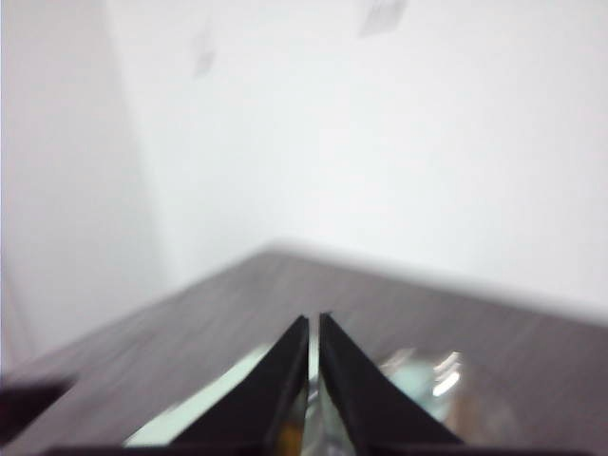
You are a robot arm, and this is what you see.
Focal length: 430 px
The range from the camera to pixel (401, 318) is 72.1 cm.
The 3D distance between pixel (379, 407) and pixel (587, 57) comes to 64.0 cm.
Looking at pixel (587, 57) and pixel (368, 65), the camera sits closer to pixel (587, 57).
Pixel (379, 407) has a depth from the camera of 7.5 cm.
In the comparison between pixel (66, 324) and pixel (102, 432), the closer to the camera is pixel (102, 432).
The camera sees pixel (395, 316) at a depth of 73.0 cm.
